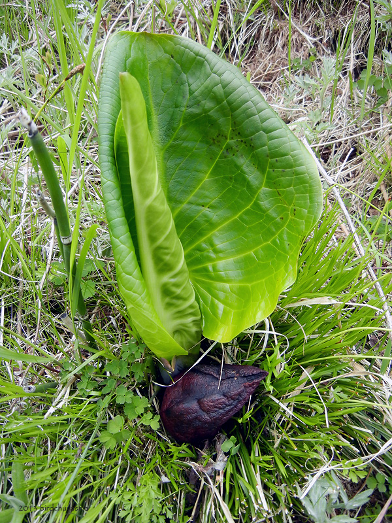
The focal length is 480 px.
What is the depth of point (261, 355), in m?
0.510
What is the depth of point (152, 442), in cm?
49.1
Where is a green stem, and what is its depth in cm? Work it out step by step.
Pixel: (59, 215)
Edges: (23, 111), (94, 346)
Size in the image = sqrt((94 - 23)**2 + (346 - 111)**2) = 245 px
Actual size ~ 20.0 cm
Depth = focal length * actual size / size in the image = 480 * 20.0 / 245 = 39.2 cm
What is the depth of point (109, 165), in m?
0.381
